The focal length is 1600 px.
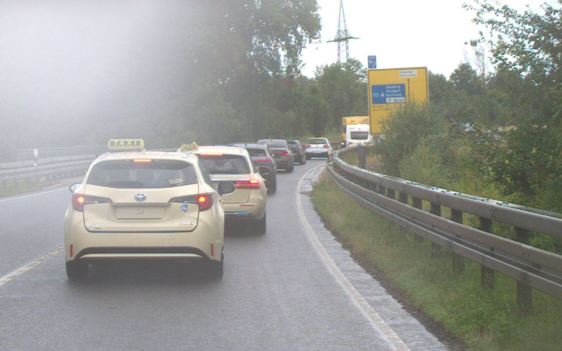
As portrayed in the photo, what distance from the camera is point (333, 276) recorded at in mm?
18472

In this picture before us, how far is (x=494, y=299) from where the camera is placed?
1450 centimetres

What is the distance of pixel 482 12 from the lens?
2557cm

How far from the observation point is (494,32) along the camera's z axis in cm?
2512

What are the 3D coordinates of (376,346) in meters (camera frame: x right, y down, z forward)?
(0.74, 1.30, 12.35)

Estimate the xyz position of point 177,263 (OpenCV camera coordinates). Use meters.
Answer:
(-1.11, 0.94, 17.16)

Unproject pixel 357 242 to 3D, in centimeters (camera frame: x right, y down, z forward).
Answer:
(115, 100, 2416)

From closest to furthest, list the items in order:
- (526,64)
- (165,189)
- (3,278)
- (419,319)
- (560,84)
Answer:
(419,319)
(165,189)
(3,278)
(560,84)
(526,64)

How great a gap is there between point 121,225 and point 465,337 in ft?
18.1

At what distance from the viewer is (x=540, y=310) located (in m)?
13.9

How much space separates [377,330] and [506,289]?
1.40 meters

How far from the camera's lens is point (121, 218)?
1699 centimetres

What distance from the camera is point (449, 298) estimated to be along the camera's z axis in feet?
48.0

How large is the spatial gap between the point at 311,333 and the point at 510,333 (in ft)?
6.88

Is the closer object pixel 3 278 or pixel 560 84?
pixel 3 278

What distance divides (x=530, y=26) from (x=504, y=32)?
2.07 ft

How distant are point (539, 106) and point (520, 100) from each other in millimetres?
315

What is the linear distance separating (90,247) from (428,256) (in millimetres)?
4505

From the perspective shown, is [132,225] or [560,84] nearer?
[132,225]

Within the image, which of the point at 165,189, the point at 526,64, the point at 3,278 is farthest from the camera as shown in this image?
the point at 526,64

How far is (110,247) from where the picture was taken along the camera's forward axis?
16896mm

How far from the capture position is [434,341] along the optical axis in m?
12.7

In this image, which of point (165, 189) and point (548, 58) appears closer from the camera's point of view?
point (165, 189)
